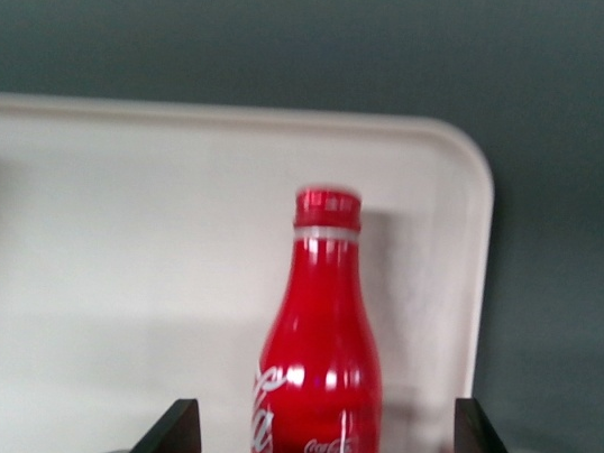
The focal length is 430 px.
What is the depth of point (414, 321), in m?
0.210
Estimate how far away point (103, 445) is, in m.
0.225
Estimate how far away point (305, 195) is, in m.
0.190
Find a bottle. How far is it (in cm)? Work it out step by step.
Position in the image: (318, 381)
Opposite edges: (260, 356), (377, 359)
Apparent size = sqrt((377 - 260)**2 + (359 - 356)**2) = 117 px
Real size ~ 5.0 cm
Depth = focal length * real size / apparent size = 430 * 5.0 / 117 = 18.4 cm
